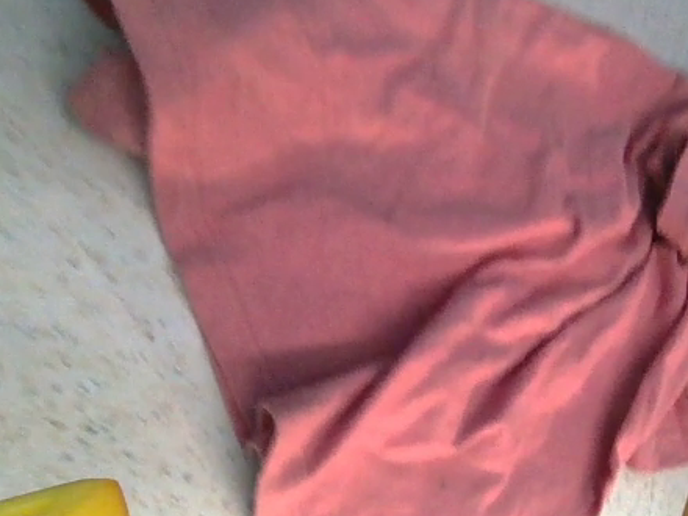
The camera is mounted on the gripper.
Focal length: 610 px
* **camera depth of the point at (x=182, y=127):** 239mm
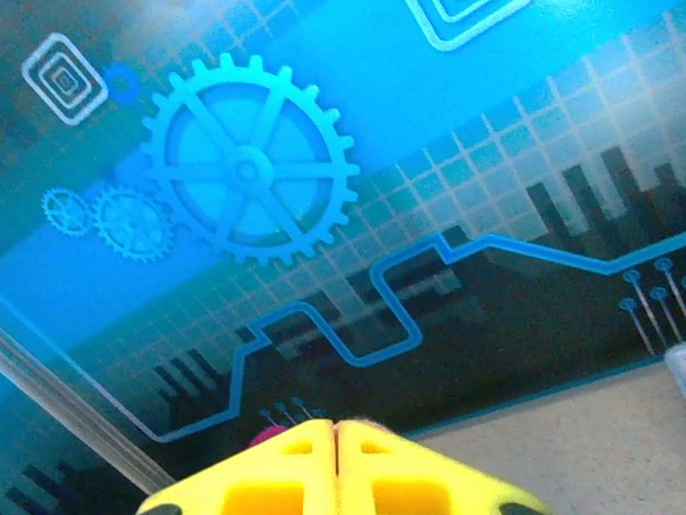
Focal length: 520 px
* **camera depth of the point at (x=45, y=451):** 900mm
